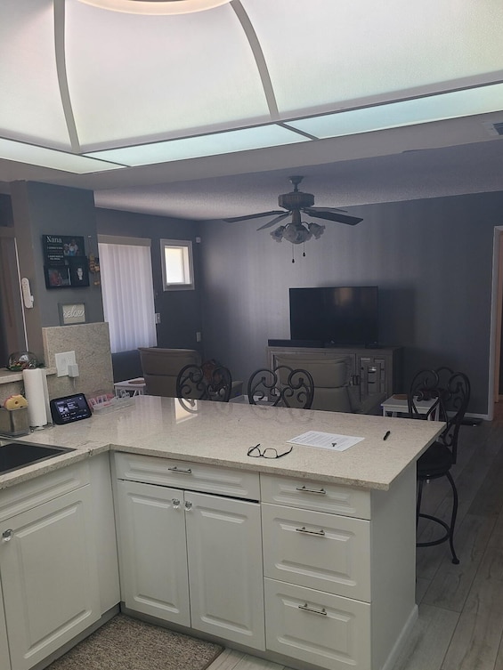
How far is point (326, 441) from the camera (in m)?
2.475
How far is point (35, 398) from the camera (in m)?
2.855
